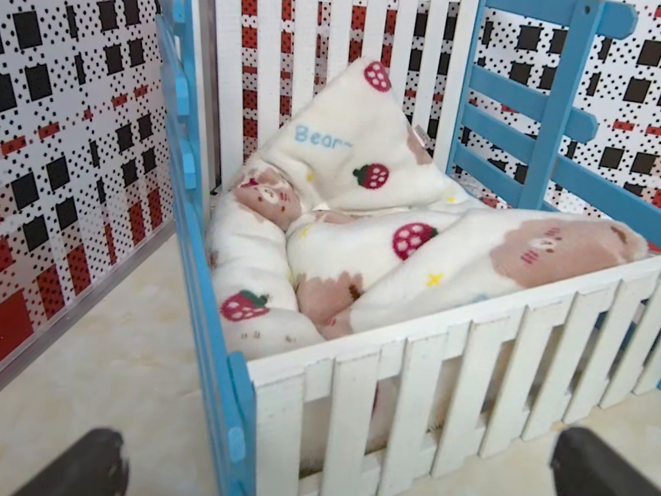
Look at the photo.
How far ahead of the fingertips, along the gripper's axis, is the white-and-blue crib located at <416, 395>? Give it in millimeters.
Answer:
~79 millimeters
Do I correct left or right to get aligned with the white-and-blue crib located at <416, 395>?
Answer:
right
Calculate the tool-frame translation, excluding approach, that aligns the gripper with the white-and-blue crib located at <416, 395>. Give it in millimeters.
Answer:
right: 37 millimeters and down: 75 millimeters
